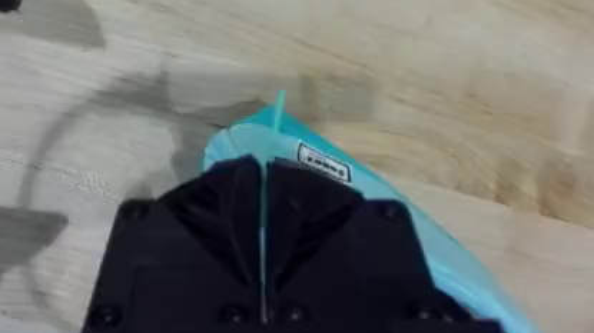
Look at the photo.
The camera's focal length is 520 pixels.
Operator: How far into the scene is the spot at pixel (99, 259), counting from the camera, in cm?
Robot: 30.0 cm
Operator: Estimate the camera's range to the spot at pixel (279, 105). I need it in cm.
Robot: 30.3 cm
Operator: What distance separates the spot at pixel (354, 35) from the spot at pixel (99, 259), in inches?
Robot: 8.2 in
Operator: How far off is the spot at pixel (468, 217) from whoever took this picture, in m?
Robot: 0.360 m
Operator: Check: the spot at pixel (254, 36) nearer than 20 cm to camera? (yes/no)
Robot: No
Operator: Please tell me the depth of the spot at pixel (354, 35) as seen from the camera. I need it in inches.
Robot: 13.1 in
